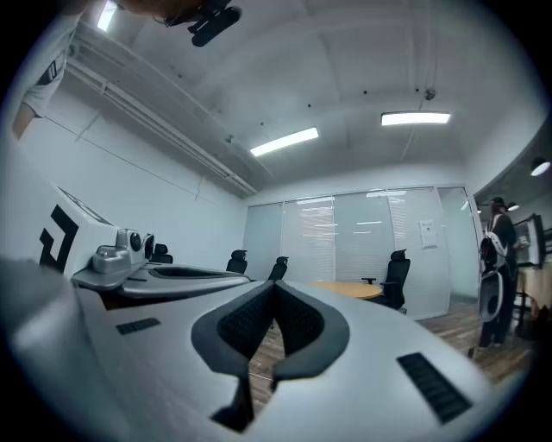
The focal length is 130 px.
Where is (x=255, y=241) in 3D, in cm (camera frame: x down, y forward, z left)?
(54.4, 306.4, 50.4)

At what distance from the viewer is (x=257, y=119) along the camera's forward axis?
7.534 ft

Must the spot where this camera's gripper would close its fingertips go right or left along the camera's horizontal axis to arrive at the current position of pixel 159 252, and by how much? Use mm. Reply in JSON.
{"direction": "left", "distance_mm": 1847}

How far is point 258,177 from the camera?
369.1cm

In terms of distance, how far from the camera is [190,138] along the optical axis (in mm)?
2266

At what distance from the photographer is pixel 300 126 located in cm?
235.7

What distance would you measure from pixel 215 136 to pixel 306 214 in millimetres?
2739

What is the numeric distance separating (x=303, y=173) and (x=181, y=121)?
9.903 ft

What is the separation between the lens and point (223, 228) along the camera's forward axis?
9.561 ft

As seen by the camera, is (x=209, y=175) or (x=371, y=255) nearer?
(x=371, y=255)

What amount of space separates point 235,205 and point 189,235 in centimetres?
143.2

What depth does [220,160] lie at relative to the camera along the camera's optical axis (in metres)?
2.85

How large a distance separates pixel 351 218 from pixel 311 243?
0.87 meters

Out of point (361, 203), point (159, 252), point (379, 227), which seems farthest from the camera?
point (361, 203)

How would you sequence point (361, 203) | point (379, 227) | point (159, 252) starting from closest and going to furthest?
1. point (159, 252)
2. point (379, 227)
3. point (361, 203)

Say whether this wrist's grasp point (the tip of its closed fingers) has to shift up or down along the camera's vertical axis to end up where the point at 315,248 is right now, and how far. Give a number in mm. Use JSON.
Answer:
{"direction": "down", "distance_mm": 507}

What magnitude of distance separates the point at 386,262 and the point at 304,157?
2.91m

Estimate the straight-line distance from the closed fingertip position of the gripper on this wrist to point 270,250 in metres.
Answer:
2.77

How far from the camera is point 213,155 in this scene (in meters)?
2.70

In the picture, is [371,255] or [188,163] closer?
[371,255]

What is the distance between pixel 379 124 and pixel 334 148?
114.2 cm

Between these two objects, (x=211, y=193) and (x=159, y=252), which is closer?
(x=159, y=252)

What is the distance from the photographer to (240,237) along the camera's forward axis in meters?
3.27

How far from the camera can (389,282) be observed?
3.748 ft

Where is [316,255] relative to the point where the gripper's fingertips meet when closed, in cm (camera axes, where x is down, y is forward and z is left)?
(63.0, 221.8, -74.3)

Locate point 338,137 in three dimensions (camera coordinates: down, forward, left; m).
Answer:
(-1.779, 2.428, -1.357)

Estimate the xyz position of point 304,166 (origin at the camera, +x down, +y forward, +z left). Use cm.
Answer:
(-129.1, 303.3, -67.1)
